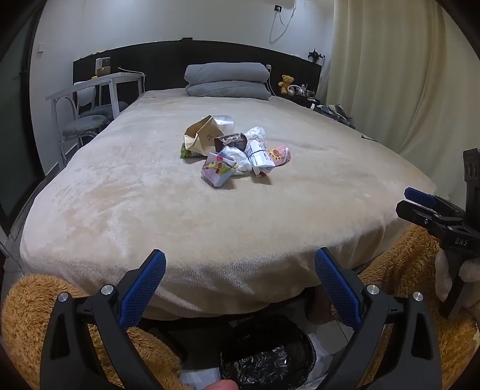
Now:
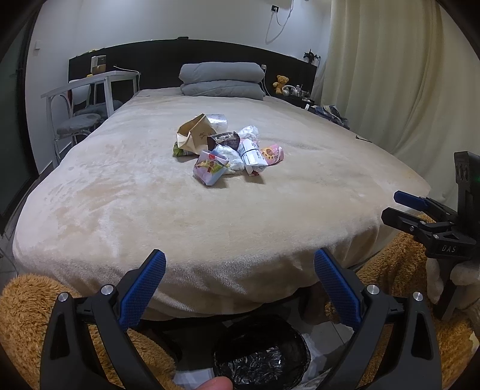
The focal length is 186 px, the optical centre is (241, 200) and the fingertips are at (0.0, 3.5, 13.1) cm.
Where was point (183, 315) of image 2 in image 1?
[191, 315]
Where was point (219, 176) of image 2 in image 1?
[227, 177]
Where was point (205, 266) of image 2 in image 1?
[213, 266]
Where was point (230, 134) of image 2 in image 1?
[237, 135]
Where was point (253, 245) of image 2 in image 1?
[261, 246]
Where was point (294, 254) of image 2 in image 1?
[301, 254]
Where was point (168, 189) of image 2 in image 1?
[176, 191]
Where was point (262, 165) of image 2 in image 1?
[270, 166]
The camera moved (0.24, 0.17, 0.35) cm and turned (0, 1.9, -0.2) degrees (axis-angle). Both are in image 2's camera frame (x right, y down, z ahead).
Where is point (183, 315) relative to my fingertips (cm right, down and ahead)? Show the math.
Same point in image 1: (191, 315)
Lens distortion: too large to triangulate
Estimated depth ≈ 22.3 cm
Right of the camera ≈ -8.4 cm
Down from the camera ≈ 16.7 cm
From the fingertips = (right, down, depth) - fingertips = (-8.4, 16.7, 22.3) - (0.0, 3.5, 13.1) = (-8.4, 13.2, 9.2) cm
Would the fingertips close on that exact spot? no
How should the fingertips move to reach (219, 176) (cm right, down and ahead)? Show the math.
Same point in image 1: (227, 177)
Lens distortion: small
Corrected for the turn = (227, 177) rotated by (0, -1.9, 0.2) degrees = (221, 177)
Disparity in x = 221 - 219 = 2 px, too small to triangulate
Estimated depth ≈ 27.8 cm
Right of the camera = (x - centre x) · depth / focal length = (219 - 241) · 27.8 / 186 = -3.3 cm
Down from the camera = (y - centre y) · depth / focal length = (176 - 200) · 27.8 / 186 = -3.6 cm
From the fingertips = (right, down, depth) - fingertips = (-3.3, -3.6, 27.8) - (0.0, 3.5, 13.1) = (-3.3, -7.1, 14.7) cm
Would the fingertips close on that exact spot? no
